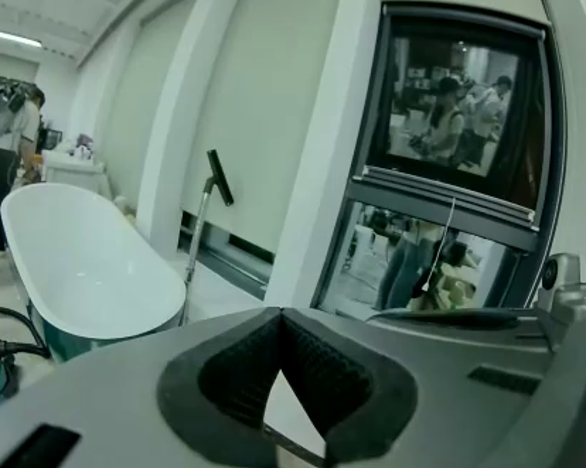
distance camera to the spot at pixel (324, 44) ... 0.708 m
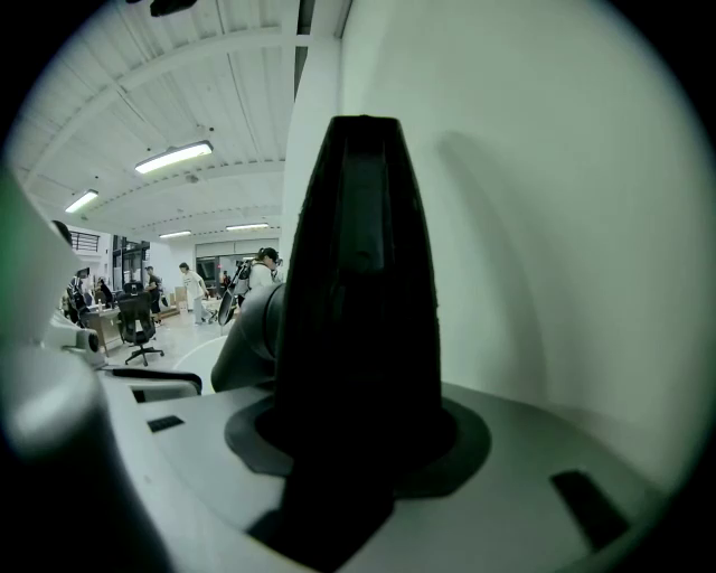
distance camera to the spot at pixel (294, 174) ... 0.468 m
